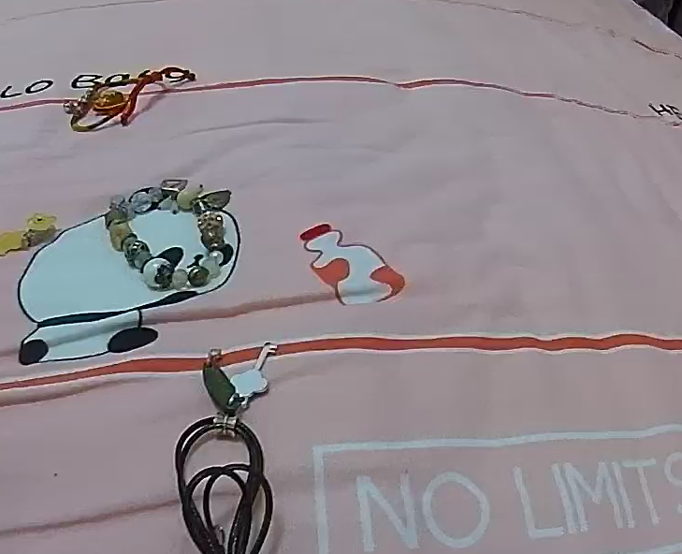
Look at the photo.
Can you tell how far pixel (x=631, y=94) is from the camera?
~46.8 cm
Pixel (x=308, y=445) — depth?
~16.2 cm
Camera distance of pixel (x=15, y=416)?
~16.2 cm
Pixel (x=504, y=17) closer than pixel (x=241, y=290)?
no
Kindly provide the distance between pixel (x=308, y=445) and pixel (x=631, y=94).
~47.3 cm
